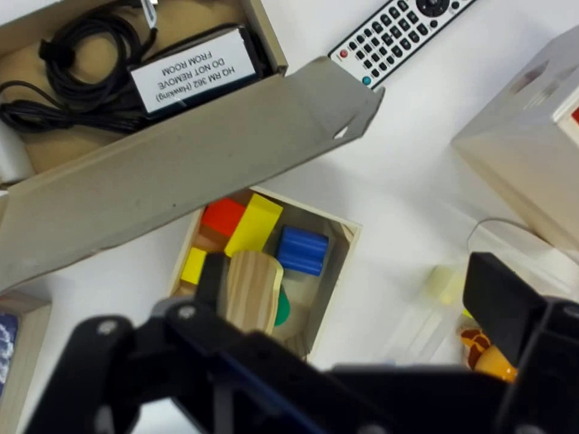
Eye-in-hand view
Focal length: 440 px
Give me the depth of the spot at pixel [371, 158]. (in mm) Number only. 416
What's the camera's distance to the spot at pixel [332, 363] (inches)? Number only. 16.6
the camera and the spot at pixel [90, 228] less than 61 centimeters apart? Yes.
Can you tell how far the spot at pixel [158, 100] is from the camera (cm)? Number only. 36.3
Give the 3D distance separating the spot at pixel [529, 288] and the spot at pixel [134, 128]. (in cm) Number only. 32.2
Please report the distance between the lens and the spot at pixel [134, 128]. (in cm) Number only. 36.7
